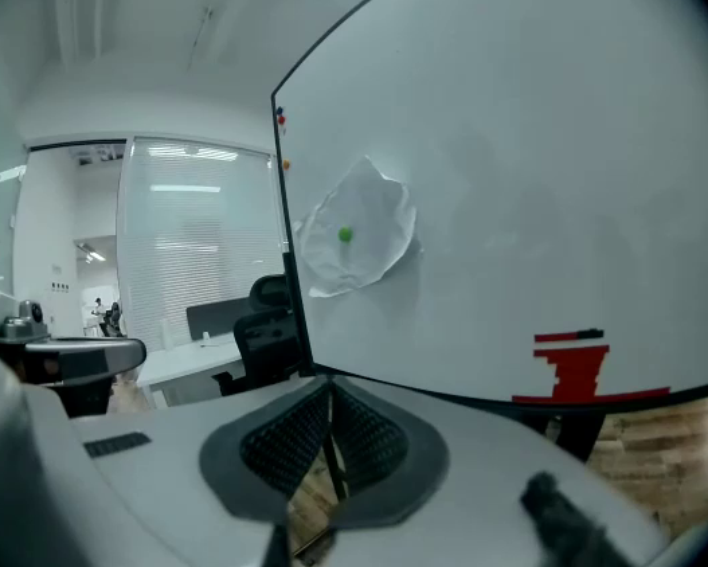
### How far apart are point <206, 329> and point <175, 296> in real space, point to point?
They're about 330 mm apart.

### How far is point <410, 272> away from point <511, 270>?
About 145 mm.

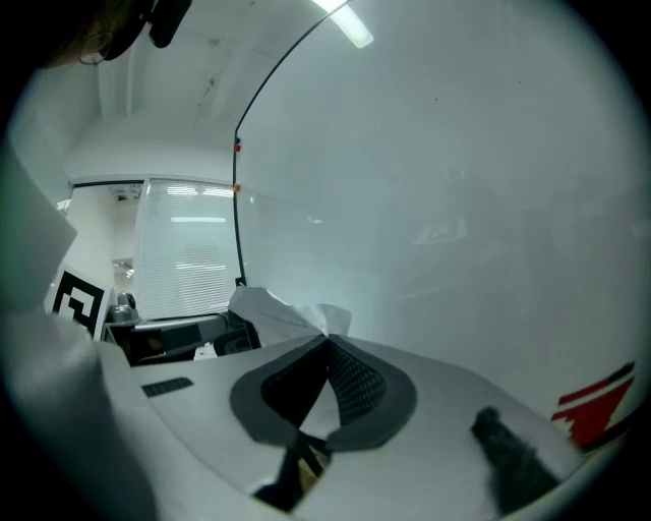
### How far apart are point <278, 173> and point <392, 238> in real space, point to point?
They're about 209 mm apart.

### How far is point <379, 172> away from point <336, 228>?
About 65 mm.

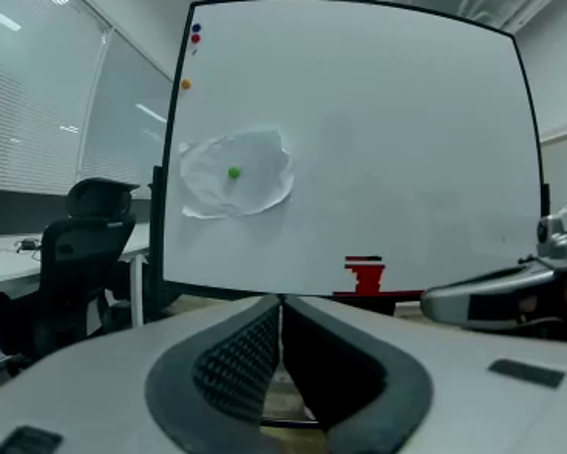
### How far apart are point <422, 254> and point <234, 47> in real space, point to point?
They're about 785 mm apart.

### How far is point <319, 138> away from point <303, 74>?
About 188 mm.

